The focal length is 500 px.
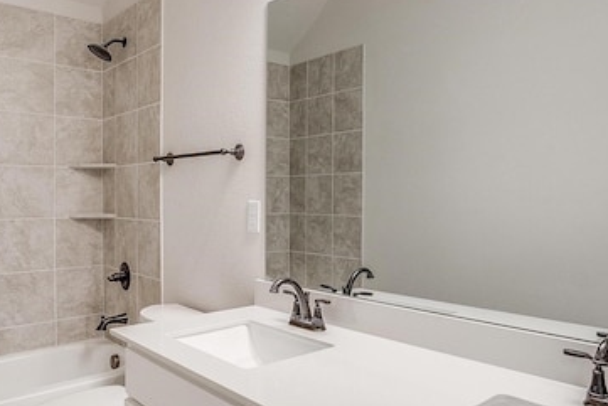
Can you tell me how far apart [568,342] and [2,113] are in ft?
9.50

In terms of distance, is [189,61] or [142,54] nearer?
[189,61]

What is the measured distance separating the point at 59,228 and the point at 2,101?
2.45ft

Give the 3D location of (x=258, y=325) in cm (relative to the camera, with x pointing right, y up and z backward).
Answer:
(-14, -39, -158)

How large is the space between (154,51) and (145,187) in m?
0.70

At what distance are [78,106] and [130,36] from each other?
0.56 metres

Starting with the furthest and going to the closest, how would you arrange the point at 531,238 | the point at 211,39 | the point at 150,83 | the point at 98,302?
the point at 98,302 → the point at 150,83 → the point at 211,39 → the point at 531,238

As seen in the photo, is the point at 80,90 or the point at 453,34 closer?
the point at 453,34

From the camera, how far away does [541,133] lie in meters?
1.10

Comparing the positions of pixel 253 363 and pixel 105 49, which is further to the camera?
pixel 105 49

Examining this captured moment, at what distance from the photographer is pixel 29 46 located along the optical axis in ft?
9.30

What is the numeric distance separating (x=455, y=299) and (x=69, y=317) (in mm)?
2487

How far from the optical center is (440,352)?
1.24 meters

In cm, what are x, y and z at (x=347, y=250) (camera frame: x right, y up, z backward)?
(14, -15, -158)

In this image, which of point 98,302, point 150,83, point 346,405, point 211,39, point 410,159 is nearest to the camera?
point 346,405

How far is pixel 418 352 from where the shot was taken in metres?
1.24

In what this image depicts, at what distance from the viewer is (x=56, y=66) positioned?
2.93m

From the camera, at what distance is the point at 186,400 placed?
48.1 inches

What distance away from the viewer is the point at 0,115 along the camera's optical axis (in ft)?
9.05

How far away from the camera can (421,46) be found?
1.36 m

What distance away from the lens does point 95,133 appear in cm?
308

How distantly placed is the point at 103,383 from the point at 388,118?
2095 mm

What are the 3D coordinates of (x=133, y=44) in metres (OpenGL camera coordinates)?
(-0.92, 0.87, -2.76)
